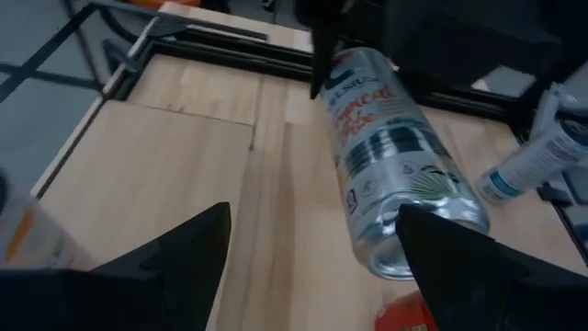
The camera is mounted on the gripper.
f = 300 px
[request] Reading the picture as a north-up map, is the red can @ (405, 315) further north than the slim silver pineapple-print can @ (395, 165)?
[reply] No
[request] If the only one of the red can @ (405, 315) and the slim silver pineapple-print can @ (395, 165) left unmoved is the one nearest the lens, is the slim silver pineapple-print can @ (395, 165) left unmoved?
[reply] Yes
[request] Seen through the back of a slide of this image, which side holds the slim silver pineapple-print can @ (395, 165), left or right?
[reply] Left
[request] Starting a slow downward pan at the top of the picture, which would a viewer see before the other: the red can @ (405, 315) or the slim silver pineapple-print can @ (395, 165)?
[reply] The slim silver pineapple-print can
